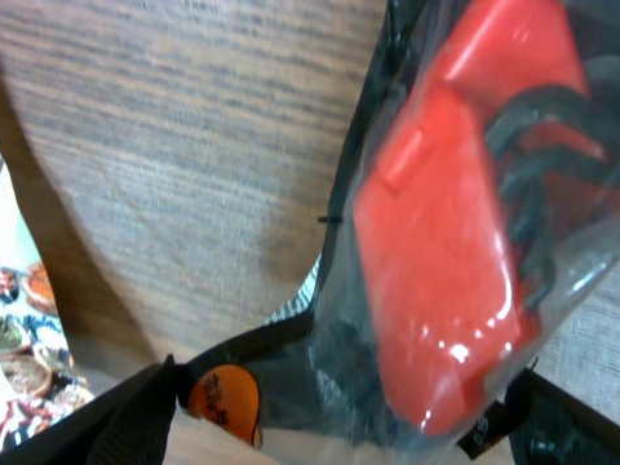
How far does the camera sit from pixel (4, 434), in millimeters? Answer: 148 millimetres
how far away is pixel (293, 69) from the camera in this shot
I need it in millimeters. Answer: 80 millimetres
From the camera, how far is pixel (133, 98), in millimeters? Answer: 95 millimetres
